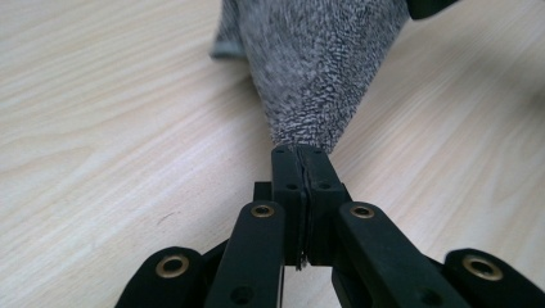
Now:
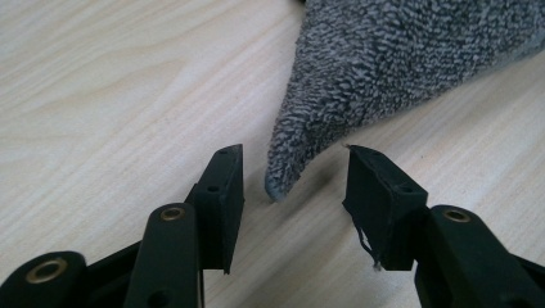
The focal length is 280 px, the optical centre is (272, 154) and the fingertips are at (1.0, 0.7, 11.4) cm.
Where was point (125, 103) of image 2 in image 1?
[27, 185]
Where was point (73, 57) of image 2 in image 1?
out of view
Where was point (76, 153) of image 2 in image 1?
out of view
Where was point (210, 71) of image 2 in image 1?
[117, 156]
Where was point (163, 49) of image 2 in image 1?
[77, 136]
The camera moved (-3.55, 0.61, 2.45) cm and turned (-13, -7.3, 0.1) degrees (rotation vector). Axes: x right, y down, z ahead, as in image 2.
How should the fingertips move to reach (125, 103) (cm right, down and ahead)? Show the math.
Match in image 1: (27, 185)
Lens distortion: small
Corrected for the turn = (27, 185) rotated by (13, 7.3, -0.1) degrees = (84, 122)
Disparity in x = 84 − 125 = -41 px
Pixels from centre = 84 − 272 = -188 px
Depth = (focal length × move right − pixels from centre × move ahead) ÷ disparity = (280 × (-3.55) − (-188) × 2.45) ÷ (-41) = (-994 − (-460.6)) ÷ (-41) = -533.4 ÷ (-41) = 13.0 cm
Right of the camera = (x − centre x) × depth ÷ focal length = (125 − 272) × 13.0 ÷ 280 = -6.8 cm
Down from the camera = (y − centre y) × depth ÷ focal length = (103 − 154) × 13.0 ÷ 280 = -2.4 cm
From the fingertips = (right, down, depth) − fingertips = (-6.8, -2.4, 13.0) − (1.0, 0.7, 11.4) = (-7.8, -3.1, 1.6) cm
Is that point where the fingertips would close? no
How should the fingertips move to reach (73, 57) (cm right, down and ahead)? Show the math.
Match in image 1: out of view, so can't triangulate
Estimated depth ≈ 13.6 cm
Right of the camera ≈ -9.8 cm
Down from the camera ≈ -4.8 cm
From the fingertips = (right, down, depth) − fingertips = (-9.8, -4.8, 13.6) − (1.0, 0.7, 11.4) = (-10.8, -5.5, 2.2) cm
Is that point where the fingertips would close? no
